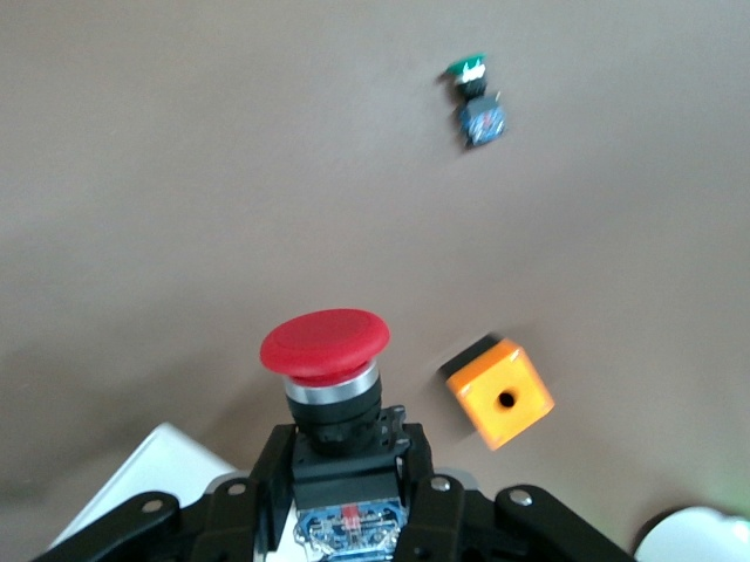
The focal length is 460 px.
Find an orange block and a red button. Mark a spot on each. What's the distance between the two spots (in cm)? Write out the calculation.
Orange block: at (496, 383), depth ≈ 43.8 cm
Red button: at (321, 348), depth ≈ 13.6 cm
Offset across the image ≈ 15.3 cm
Depth offset = 43.8 - 13.6 = 30.2 cm
Straight-line distance = √(offset across the image² + depth offset²) = √(15.3² + 30.2²) = 33.9 cm
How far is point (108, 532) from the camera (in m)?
0.098
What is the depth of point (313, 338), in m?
0.143
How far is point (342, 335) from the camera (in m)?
0.143
